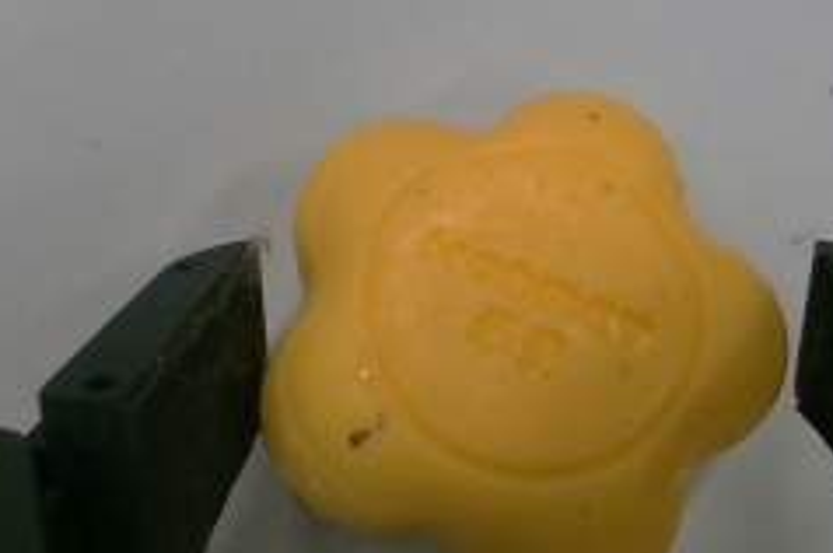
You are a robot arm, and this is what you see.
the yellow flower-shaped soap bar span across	2.0 in.
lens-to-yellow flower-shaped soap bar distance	2.9 in.
